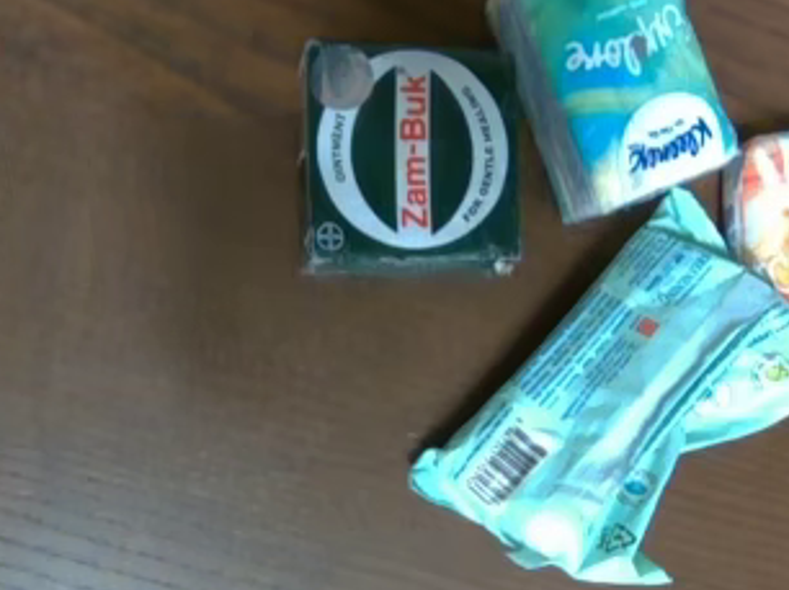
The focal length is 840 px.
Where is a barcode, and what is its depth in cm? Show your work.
Location: (522, 454)
Opposite edges: (477, 497), (531, 438)
Apparent span = √((531 - 477)² + (497 - 438)²) = 80 px
True span ≈ 2.3 cm
Distance = focal length · true span / apparent span = 840 · 2.3 / 80 = 24.1 cm
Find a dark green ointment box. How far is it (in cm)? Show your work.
Location: (413, 106)
Opposite edges: (411, 47), (411, 274)
Apparent span = 274 - 47 = 227 px
True span ≈ 6.3 cm
Distance = focal length · true span / apparent span = 840 · 6.3 / 227 = 23.3 cm
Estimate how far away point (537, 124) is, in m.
0.249
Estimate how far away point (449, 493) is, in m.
0.253
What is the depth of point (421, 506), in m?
0.268
